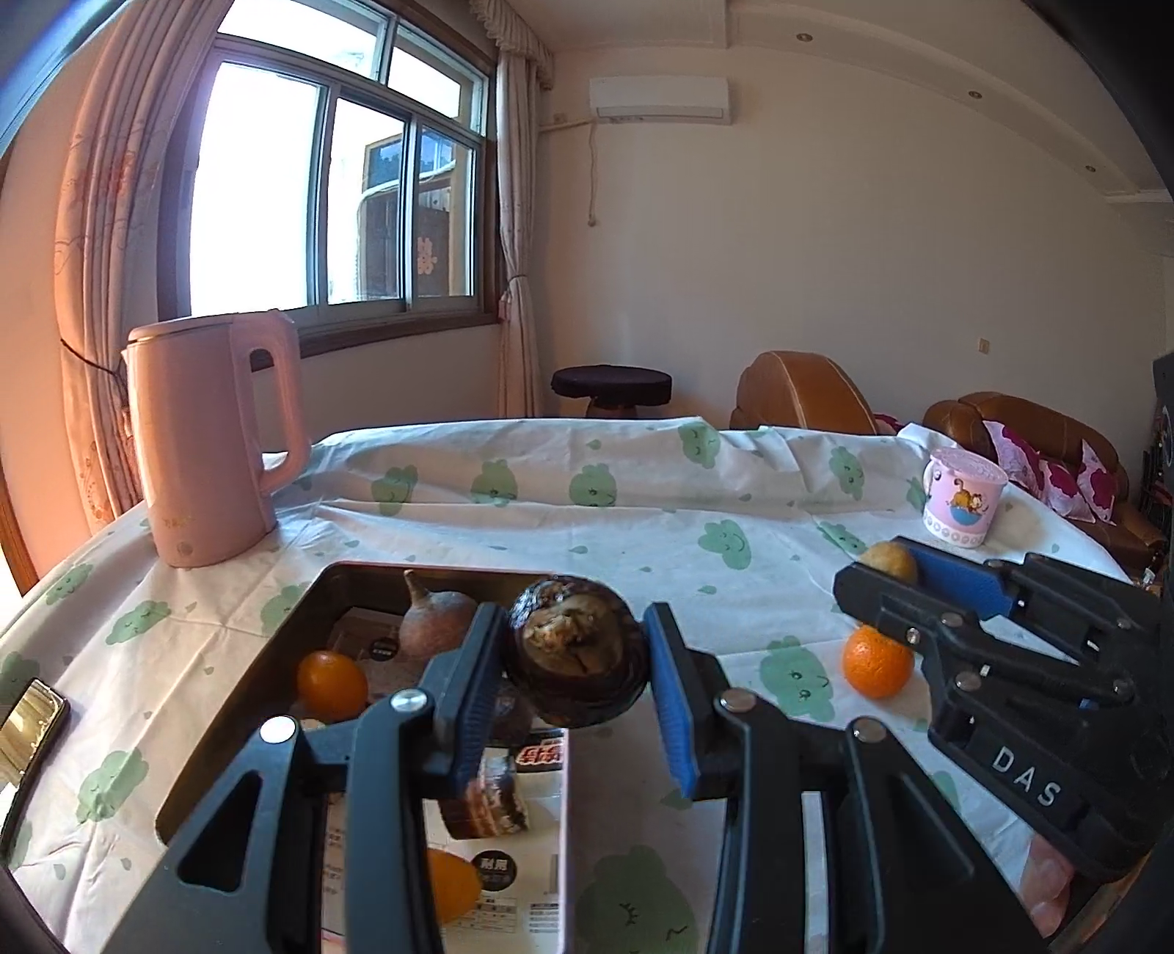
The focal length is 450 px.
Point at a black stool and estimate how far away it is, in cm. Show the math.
Position in the image: (617, 389)
Opposite edges: (552, 389), (671, 394)
Span in pixels = sqrt((671 - 552)^2 + (394 - 389)^2) = 119 px
Physical span: about 57.1 cm
Depth = focal length * physical span / span in pixels = 450 * 57.1 / 119 = 215.9 cm
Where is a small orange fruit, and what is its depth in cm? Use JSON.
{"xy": [878, 667], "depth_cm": 19.1}
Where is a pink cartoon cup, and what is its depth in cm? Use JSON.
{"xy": [955, 498], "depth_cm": 33.9}
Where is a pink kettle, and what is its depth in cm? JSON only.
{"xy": [210, 485], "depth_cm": 29.1}
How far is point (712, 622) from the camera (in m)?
0.271
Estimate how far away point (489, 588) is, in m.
0.246
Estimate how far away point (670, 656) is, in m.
0.091
